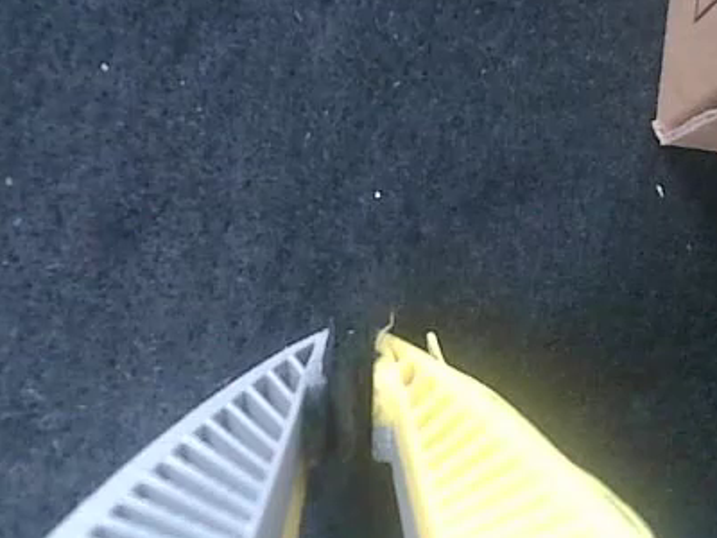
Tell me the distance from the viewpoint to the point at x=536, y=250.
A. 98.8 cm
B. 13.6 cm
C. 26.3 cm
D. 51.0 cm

B

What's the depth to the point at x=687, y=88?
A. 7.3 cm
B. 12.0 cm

B

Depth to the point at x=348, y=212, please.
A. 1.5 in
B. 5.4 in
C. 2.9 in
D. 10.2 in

B

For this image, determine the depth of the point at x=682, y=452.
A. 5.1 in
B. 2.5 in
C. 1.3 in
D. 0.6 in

A

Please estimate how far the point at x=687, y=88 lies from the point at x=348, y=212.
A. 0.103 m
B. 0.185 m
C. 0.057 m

C

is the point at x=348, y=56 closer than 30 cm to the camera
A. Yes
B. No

A

